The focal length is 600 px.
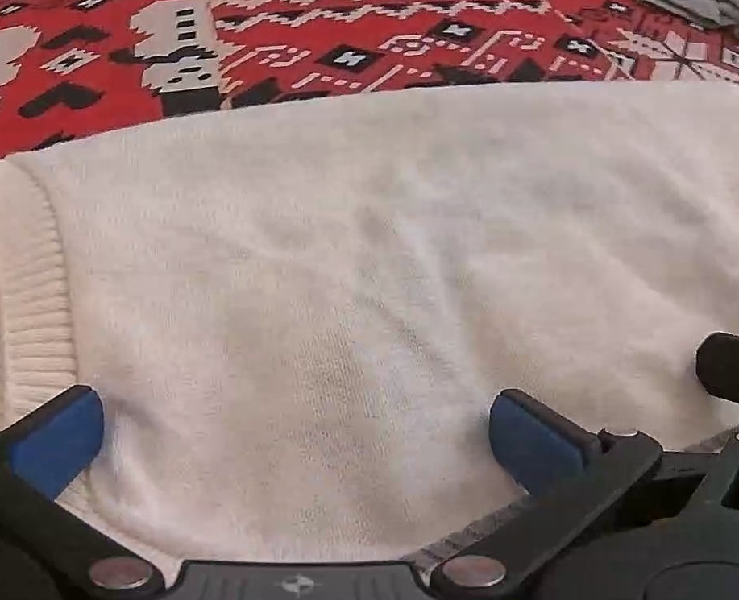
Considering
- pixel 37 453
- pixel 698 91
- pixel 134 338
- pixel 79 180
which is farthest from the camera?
pixel 698 91

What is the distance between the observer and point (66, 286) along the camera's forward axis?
0.565 ft

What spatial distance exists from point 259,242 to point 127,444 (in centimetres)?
7.7

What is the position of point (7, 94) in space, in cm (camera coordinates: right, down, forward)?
(-19.1, -10.8, 26.3)

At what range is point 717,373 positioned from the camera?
0.158 meters

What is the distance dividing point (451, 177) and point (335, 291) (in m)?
0.068

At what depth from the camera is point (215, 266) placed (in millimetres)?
181

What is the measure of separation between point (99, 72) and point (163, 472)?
0.764ft

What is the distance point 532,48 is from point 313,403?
0.261 m

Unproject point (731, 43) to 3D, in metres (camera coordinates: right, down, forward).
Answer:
(0.282, -0.185, 0.365)

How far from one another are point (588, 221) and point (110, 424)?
171mm

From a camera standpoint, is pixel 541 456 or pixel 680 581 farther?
pixel 541 456

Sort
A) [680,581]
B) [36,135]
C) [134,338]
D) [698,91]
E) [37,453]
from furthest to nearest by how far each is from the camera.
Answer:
1. [698,91]
2. [36,135]
3. [134,338]
4. [37,453]
5. [680,581]

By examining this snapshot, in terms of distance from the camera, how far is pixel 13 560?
0.054 m

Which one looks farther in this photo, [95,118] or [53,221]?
[95,118]

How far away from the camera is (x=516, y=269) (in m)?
0.189

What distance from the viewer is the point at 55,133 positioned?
0.796ft

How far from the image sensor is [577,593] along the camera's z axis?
57 millimetres

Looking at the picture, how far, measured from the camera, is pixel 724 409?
0.164 meters

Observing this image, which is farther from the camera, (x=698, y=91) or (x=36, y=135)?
(x=698, y=91)

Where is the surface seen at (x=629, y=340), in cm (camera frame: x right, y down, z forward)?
(8.2, 1.4, 17.6)

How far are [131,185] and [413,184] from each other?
101 millimetres

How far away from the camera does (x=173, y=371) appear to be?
160 millimetres
